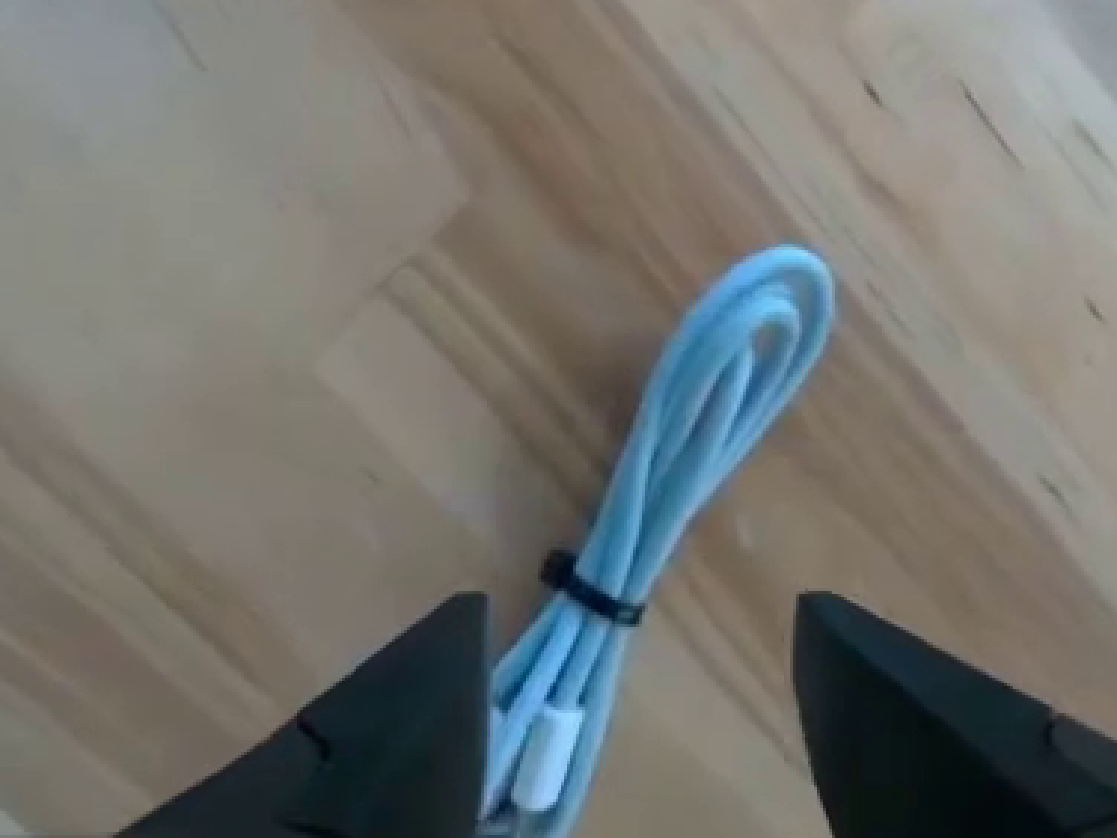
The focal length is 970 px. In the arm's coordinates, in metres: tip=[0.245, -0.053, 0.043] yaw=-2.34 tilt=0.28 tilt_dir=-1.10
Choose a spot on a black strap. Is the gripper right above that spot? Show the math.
Black strap: pixel (557, 569)
Where the gripper would land: (612, 562)
Offset right in the image ~ -0.008 m
Offset up in the image ~ -0.002 m
Image right, in the arm's axes = (cos(yaw), sin(yaw)) = (cos(-2.34), sin(-2.34)) = (-0.696, -0.718)
Image up, in the arm's axes = (-sin(yaw), cos(yaw)) = (0.718, -0.696)
Move = offset right * image right + offset up * image up = -0.008 * (-0.696, -0.718) + (-0.002) * (0.718, -0.696) = (0.004, 0.007) m
Goal = tip + move = (0.245, -0.053) + (0.004, 0.007) = (0.249, -0.046) m
Distance to move = sqrt(0.004**2 + 0.007**2) = 0.008 m
Lined up (within 0.02 m)? 0.008 < 0.02, so yes
